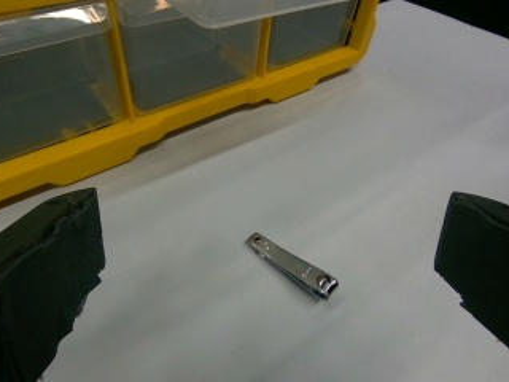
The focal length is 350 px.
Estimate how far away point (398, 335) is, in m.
0.178
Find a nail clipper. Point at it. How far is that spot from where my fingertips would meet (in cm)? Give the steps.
Where the fingertips would meet: pixel (266, 214), depth ~ 11.4 cm
Nail clipper: pixel (290, 265), depth ~ 19.5 cm
Forward = object depth - fingertip depth = 19.5 - 11.4 = 8.1 cm
Right of the fingertips ~ 2.0 cm
Down from the fingertips ~ 3.4 cm
Distance = sqrt(forward**2 + right**2 + down**2) = sqrt(8.1**2 + 2.0**2 + 3.4**2) = 9.0 cm
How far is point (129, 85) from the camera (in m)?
0.229
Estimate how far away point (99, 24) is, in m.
0.185
